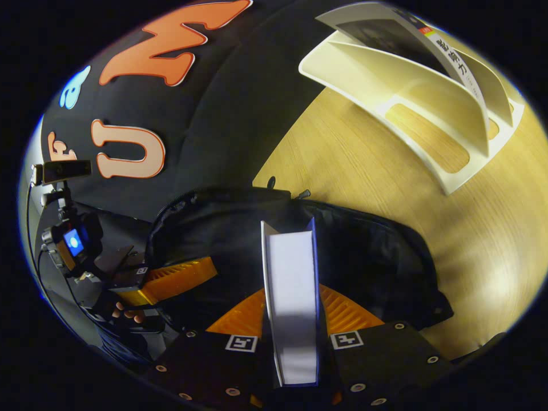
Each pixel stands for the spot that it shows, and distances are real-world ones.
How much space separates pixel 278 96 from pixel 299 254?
51.9 centimetres

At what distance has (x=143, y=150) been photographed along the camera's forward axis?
465mm

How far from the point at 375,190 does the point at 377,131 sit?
0.129m

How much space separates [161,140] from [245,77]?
0.323m

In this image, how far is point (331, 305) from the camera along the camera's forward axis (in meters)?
0.098

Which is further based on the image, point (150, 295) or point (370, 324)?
point (150, 295)

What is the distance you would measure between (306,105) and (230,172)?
1.281ft

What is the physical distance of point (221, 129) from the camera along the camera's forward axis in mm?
503

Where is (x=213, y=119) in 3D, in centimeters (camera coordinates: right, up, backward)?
(-18.0, 28.3, -46.0)

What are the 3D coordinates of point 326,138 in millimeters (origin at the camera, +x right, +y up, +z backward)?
(124, 181, -399)

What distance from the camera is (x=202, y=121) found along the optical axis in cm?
45.3

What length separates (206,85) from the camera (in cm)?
35.1

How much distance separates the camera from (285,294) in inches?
4.01

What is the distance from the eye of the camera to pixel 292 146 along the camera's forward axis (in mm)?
538

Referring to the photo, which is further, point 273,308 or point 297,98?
point 297,98

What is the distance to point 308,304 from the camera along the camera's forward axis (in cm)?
9.7

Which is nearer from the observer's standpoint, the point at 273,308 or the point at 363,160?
the point at 273,308

